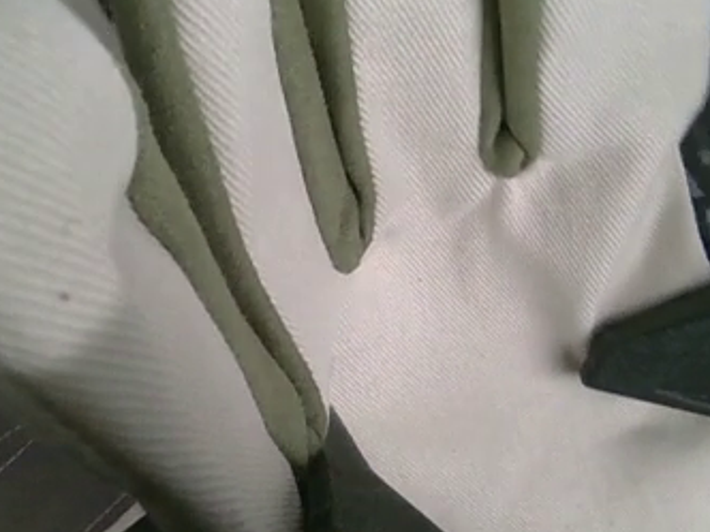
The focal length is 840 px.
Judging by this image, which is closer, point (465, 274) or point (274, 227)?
point (274, 227)

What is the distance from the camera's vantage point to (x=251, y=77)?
0.10m

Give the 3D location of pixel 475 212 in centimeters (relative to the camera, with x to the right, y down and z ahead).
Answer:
(2.0, -0.9, 14.6)

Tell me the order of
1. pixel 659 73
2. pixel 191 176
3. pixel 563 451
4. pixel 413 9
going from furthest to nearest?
pixel 563 451 > pixel 659 73 > pixel 413 9 > pixel 191 176

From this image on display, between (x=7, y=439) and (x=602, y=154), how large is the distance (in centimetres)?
19.8

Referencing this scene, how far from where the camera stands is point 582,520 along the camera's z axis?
0.567 ft

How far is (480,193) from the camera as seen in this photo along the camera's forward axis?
0.14m

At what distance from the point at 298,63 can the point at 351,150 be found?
0.02 meters

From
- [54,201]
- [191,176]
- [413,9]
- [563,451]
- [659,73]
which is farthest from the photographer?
[563,451]

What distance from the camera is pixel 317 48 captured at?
0.11 m

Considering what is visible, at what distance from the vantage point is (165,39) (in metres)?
0.08

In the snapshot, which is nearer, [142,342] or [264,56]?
[142,342]

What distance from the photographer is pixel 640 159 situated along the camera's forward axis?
14.7 centimetres

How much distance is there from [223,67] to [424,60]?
0.132 feet

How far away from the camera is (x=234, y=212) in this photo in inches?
3.74

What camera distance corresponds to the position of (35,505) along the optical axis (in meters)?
0.25

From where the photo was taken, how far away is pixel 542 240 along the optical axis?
15.2cm

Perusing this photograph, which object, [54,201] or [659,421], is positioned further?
[659,421]

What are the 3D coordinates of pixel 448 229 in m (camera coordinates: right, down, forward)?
(0.015, -0.006, 0.144)

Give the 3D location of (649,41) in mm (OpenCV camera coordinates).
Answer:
(45, -35, 135)

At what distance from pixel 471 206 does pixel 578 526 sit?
0.244 ft

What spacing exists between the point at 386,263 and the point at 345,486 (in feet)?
0.15

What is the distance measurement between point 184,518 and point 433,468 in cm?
8.7
